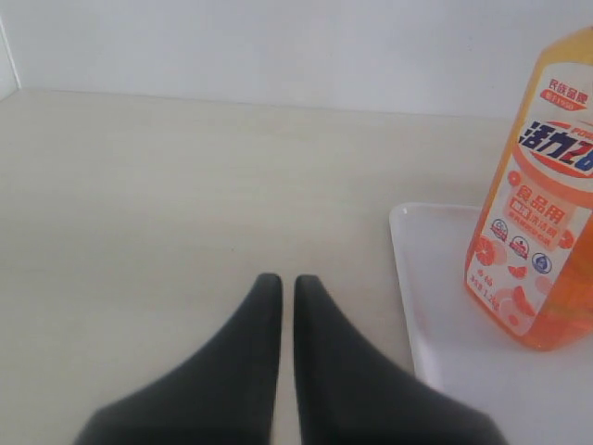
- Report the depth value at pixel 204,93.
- 69.9 centimeters
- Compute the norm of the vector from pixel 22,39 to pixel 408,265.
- 64.4 centimeters
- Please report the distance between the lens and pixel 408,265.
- 39.8 centimeters
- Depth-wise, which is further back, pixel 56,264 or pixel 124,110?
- pixel 124,110
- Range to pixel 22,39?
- 67.9 centimeters
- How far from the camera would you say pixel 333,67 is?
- 65.4 centimeters
